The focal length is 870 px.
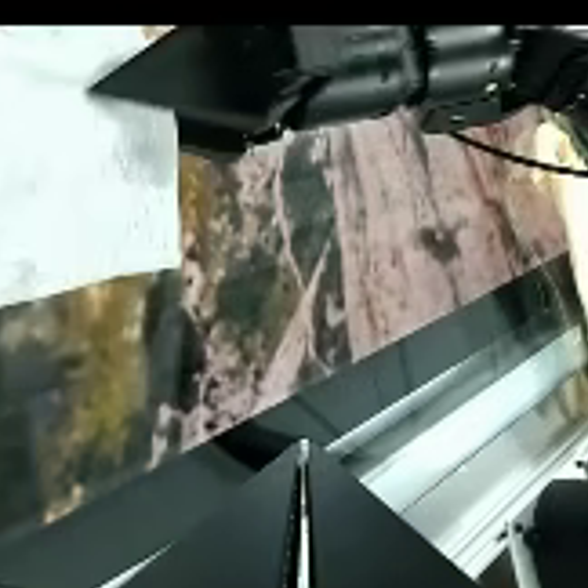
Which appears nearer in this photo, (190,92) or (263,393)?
(190,92)

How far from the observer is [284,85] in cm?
37.9

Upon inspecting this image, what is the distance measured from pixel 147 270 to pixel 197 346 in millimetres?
57

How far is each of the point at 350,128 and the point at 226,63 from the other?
23.0 cm

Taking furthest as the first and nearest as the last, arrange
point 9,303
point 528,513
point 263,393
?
point 528,513
point 263,393
point 9,303

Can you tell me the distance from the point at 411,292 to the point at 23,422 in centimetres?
33.2

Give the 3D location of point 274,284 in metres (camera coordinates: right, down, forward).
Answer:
(-0.012, -0.005, 0.534)

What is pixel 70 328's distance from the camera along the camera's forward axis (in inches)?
16.58

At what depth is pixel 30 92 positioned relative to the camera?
39.6 cm

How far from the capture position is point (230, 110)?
0.391 metres

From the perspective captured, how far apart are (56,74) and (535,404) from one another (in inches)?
20.30

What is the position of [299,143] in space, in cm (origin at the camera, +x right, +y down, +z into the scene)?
(0.3, -9.6, 56.1)

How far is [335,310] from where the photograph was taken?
578mm

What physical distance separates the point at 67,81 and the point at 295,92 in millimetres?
108

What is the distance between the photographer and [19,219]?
39.2 centimetres

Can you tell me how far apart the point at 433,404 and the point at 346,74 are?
0.338 m

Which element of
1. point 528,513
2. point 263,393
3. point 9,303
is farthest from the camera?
point 528,513

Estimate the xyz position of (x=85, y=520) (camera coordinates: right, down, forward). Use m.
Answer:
(-0.101, 0.110, 0.419)

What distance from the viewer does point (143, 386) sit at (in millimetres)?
452

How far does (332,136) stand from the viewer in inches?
23.16

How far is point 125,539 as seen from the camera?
0.437 m

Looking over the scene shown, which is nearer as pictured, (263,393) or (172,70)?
(172,70)
